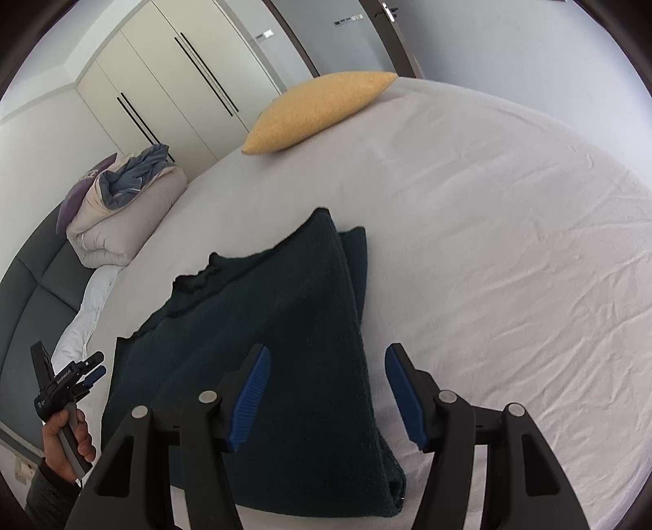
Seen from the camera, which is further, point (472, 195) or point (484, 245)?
point (472, 195)

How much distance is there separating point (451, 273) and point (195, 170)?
240.8cm

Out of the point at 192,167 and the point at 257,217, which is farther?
the point at 192,167

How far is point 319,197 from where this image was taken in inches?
12.66

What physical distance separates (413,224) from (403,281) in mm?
63

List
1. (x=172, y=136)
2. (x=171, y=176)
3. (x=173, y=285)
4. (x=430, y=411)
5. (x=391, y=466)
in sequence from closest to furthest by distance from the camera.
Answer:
(x=430, y=411) → (x=391, y=466) → (x=173, y=285) → (x=171, y=176) → (x=172, y=136)

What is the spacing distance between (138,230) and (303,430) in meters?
1.209

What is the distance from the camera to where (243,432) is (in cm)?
7.0

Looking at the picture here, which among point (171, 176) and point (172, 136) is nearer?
point (171, 176)

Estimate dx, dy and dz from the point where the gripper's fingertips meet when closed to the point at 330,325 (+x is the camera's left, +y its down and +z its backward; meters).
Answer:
(-0.002, -0.006, -0.040)

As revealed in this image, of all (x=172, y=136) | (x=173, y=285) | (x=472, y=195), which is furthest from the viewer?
(x=172, y=136)

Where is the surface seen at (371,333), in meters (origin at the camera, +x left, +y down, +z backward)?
(-0.031, 0.035, -0.165)

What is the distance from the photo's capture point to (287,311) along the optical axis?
0.642 ft

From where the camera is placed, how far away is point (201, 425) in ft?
0.198

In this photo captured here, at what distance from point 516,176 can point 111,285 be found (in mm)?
1371

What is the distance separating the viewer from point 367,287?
0.192m

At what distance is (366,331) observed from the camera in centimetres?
16.9

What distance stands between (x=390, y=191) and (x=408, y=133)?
0.546 ft

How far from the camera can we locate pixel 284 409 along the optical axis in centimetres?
14.6

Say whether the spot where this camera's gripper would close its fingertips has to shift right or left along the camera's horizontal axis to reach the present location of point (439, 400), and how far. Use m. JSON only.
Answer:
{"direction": "right", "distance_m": 0.038}

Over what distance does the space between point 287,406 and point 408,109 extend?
54.4 centimetres

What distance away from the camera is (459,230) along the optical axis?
18.1 cm

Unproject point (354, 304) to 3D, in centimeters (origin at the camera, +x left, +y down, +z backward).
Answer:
(-2.0, 1.6, -17.4)

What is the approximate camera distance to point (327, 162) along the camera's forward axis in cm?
39.2

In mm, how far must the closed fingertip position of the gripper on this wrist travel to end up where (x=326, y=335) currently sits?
37

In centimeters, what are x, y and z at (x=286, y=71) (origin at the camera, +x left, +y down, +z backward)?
(38.4, -205.5, -178.0)

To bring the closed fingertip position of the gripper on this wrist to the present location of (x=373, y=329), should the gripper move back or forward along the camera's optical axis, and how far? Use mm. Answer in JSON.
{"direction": "forward", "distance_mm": 38}
